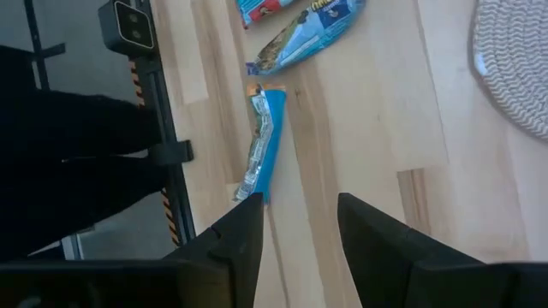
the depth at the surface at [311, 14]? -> 24.9 cm
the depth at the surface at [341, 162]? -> 26.2 cm
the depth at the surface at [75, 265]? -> 3.5 cm
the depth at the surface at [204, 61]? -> 30.4 cm
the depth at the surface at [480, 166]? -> 22.5 cm
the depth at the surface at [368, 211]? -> 8.7 cm
